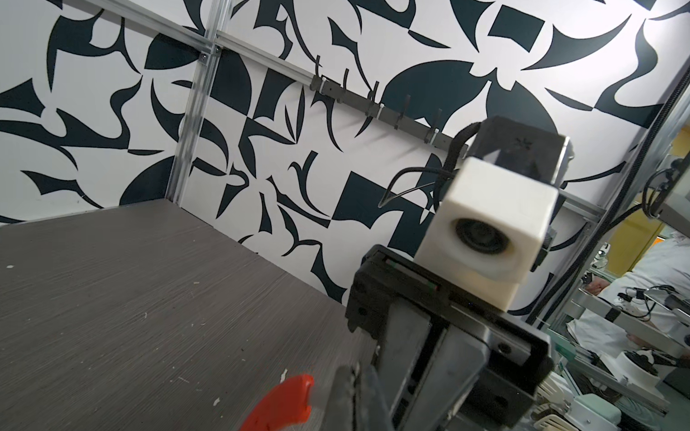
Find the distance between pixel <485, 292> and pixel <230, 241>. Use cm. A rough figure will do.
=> 77cm
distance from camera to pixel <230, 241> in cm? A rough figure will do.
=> 82cm
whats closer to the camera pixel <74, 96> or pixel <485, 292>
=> pixel <485, 292>
